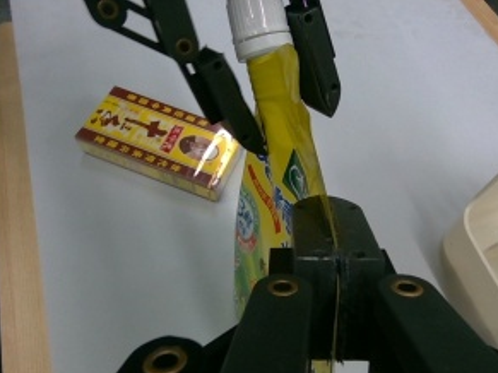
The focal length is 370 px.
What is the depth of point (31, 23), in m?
0.365
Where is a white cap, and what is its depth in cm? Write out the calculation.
Pixel: (259, 21)
Opposite edges: (232, 31), (285, 17)
Span in the image = √((285 − 232)² + (31 − 17)²) = 55 px
True span ≈ 1.6 cm
Distance from the camera = focal length × true span / span in the image = 370 × 1.6 / 55 = 10.8 cm
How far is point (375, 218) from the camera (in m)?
0.310
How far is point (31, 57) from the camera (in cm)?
34.4
